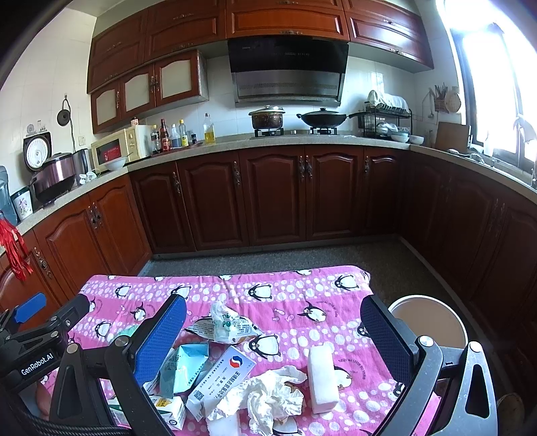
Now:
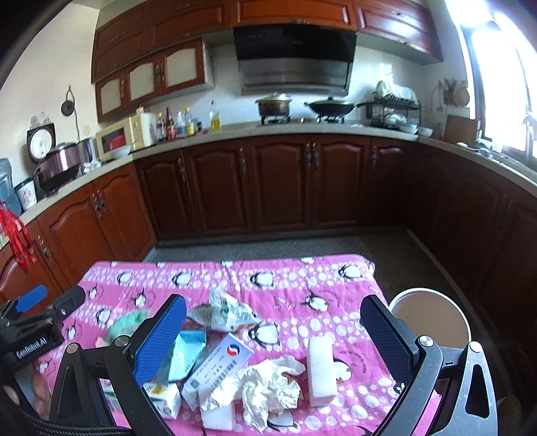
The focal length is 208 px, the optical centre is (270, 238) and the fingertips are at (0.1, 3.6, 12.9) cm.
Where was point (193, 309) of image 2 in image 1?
[194, 323]
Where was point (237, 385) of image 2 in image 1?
[242, 395]
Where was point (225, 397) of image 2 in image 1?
[230, 407]
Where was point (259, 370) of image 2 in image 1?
[263, 380]
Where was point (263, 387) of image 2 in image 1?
[268, 396]
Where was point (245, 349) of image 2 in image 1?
[248, 360]
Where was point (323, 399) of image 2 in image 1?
[325, 406]
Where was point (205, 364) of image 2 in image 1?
[209, 376]
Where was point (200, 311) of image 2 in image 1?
[201, 324]
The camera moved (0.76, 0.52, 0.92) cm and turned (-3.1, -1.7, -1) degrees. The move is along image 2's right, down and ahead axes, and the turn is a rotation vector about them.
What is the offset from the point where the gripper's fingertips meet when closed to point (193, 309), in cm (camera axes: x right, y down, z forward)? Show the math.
In image 1: (194, 323)
Lens distortion: too large to triangulate
Estimated depth: about 31.0 cm
Right of the camera: about -12.6 cm
Down from the camera: about 11.7 cm
From the fingertips = (right, down, depth) - fingertips = (-12.6, 11.7, 31.0) - (0.1, 3.6, 12.9) = (-12.7, 8.1, 18.1) cm
Between the fingers? no
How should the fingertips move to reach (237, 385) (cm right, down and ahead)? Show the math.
In image 1: (242, 395)
Lens distortion: too large to triangulate
Estimated depth: about 19.7 cm
Right of the camera: about -3.8 cm
Down from the camera: about 17.2 cm
From the fingertips = (right, down, depth) - fingertips = (-3.8, 17.2, 19.7) - (0.1, 3.6, 12.9) = (-3.9, 13.6, 6.8) cm
Between the fingers? no
